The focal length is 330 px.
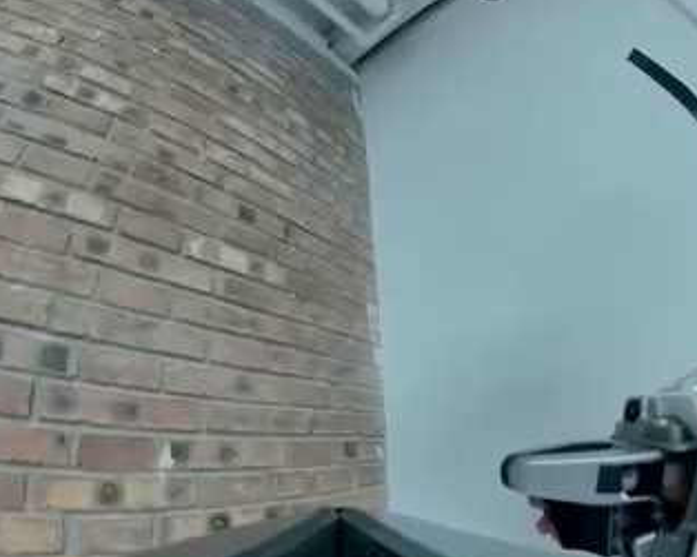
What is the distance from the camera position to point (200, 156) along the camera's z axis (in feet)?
2.152

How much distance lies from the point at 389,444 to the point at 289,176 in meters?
0.715

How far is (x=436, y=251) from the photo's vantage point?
2.848ft

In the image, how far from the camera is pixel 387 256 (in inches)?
38.53

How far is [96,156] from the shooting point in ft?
1.602

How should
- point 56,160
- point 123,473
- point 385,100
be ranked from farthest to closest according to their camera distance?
1. point 385,100
2. point 56,160
3. point 123,473

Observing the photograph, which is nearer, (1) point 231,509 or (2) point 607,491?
(2) point 607,491

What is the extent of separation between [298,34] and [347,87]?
277 mm

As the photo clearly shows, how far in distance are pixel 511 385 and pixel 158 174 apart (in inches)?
31.25

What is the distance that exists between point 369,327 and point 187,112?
0.665 m

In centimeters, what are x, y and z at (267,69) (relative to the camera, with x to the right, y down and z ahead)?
(-23.0, -62.9, 94.1)

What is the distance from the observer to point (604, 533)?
164mm

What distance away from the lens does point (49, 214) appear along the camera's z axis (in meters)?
0.404

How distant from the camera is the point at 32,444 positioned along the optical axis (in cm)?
28.3

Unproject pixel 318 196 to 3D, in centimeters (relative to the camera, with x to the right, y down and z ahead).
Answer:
(-7.8, -22.0, 89.8)

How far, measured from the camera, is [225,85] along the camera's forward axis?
2.575 feet

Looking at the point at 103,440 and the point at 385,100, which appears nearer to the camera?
the point at 103,440
